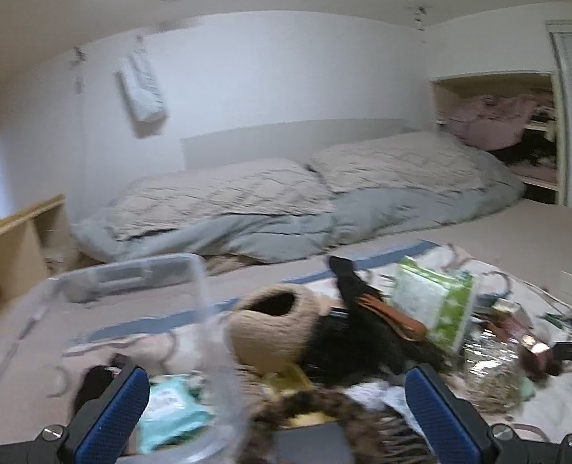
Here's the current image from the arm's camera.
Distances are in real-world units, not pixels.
[INFO] the point at x=402, y=192 ↔ the point at x=397, y=323 distance: 77.3 cm.
[INFO] the point at x=50, y=280 depth: 36.5 cm.
[INFO] nearer item, the point at x=115, y=156 vs the point at x=397, y=323: The point at x=397, y=323.
[INFO] the point at x=368, y=354 or the point at x=162, y=156 farther away: The point at x=162, y=156.
[INFO] straight-line distance the point at x=50, y=280 to the point at x=383, y=49: 171.9 cm.
[INFO] depth separation the point at x=402, y=192 to the point at x=383, y=49: 35.3 cm.
[INFO] 3D distance between the point at x=115, y=156 and the point at x=368, y=354: 120.6 cm.
